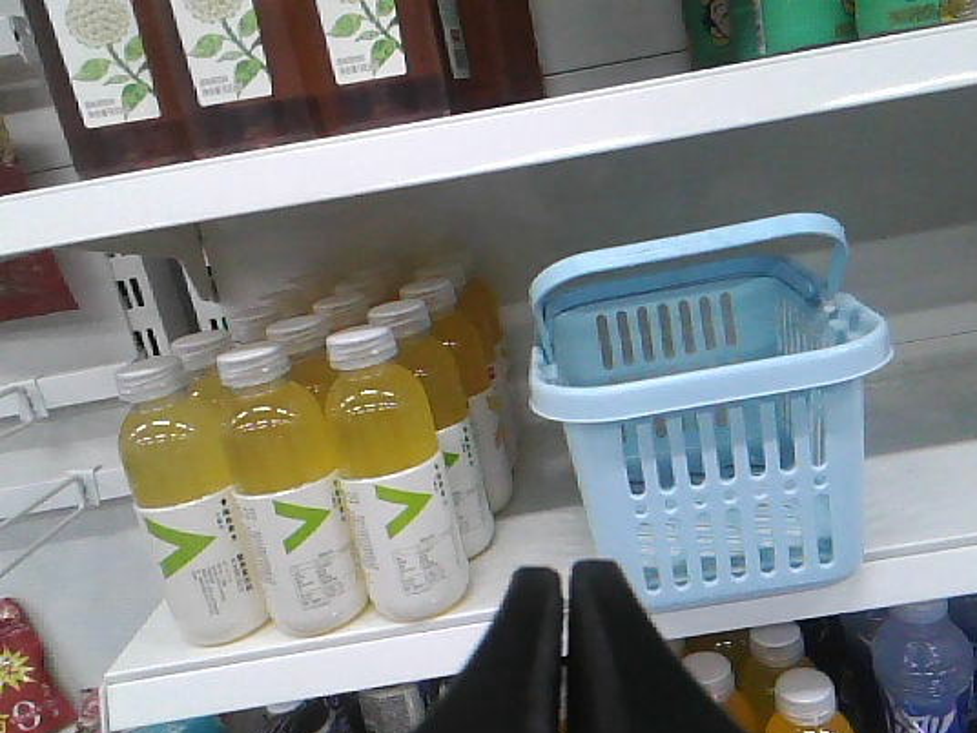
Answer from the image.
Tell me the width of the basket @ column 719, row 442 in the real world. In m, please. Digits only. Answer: 0.157
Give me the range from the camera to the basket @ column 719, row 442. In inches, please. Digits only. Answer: 19.1
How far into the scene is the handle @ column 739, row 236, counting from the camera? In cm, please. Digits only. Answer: 46.5
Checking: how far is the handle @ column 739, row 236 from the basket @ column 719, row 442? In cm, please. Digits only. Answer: 11.0
